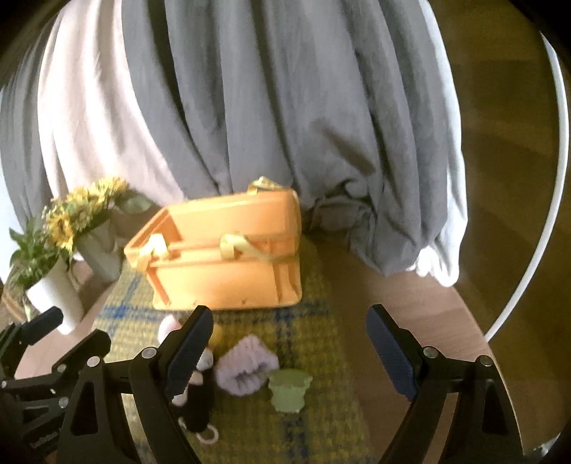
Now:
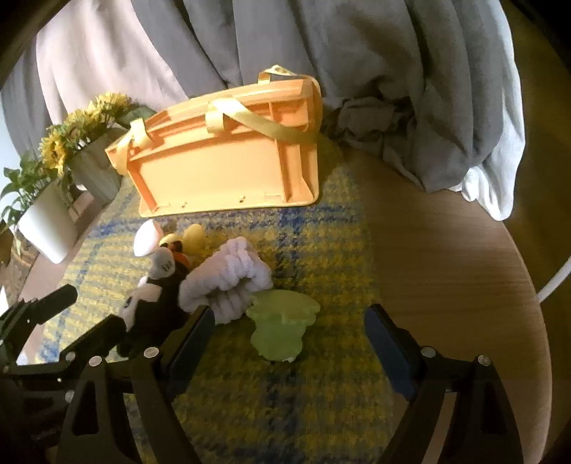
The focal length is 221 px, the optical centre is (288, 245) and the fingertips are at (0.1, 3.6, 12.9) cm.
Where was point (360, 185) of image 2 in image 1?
[333, 279]
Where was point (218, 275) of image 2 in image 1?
[245, 364]
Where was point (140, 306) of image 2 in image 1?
[191, 387]
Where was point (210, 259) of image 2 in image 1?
[233, 351]
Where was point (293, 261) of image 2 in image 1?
[289, 346]
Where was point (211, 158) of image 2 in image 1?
[220, 272]
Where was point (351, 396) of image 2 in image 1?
[340, 428]
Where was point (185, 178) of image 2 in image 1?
[197, 284]
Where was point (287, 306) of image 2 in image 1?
[292, 379]
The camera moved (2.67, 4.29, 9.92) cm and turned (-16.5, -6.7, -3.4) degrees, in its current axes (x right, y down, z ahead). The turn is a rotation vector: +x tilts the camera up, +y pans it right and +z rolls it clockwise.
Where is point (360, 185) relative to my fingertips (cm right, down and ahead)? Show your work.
Same point in image 1: (333, 279)
Lens distortion: too large to triangulate
Depth by eye ≈ 30.9 cm
Right of the camera ≈ 10.8 cm
Down from the camera ≈ -9.0 cm
Offset = (right, down, depth) - fingertips = (10.8, -9.0, 30.9) - (0.1, 3.6, 12.9) = (10.7, -12.6, 18.0) cm
Between the fingers? no
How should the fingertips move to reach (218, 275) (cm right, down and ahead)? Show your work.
Same point in image 1: (245, 364)
Lens distortion: too large to triangulate
Depth by eye ≈ 16.9 cm
Right of the camera ≈ -5.6 cm
Down from the camera ≈ 2.4 cm
Offset = (right, down, depth) - fingertips = (-5.6, 2.4, 16.9) - (0.1, 3.6, 12.9) = (-5.7, -1.2, 4.0) cm
Between the fingers? no
